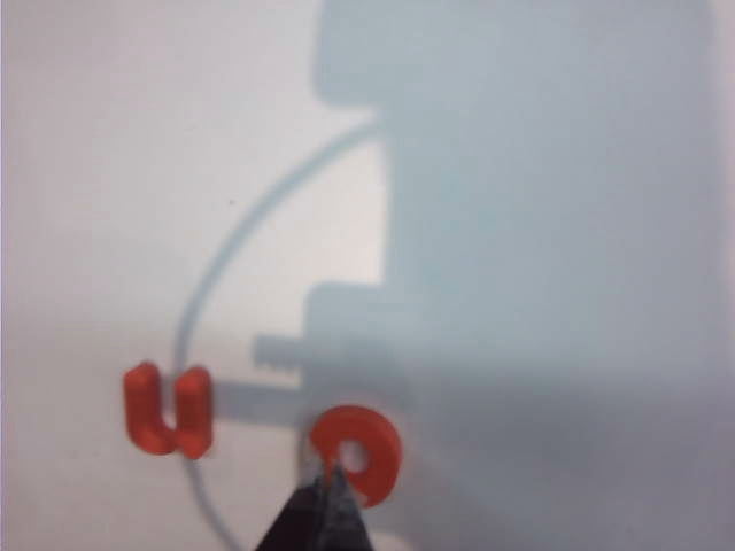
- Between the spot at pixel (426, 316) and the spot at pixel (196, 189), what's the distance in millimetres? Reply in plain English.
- About 65 millimetres apart.
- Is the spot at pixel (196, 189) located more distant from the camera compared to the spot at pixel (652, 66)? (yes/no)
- yes
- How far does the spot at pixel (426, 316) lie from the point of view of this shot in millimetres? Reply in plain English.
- Roughly 124 millimetres.
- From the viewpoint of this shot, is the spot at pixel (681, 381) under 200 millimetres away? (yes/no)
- yes
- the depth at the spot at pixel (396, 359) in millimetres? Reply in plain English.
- Roughly 127 millimetres.
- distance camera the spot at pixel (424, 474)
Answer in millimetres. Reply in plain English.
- Maybe 131 millimetres.
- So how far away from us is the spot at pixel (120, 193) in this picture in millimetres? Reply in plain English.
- I'd say 134 millimetres.
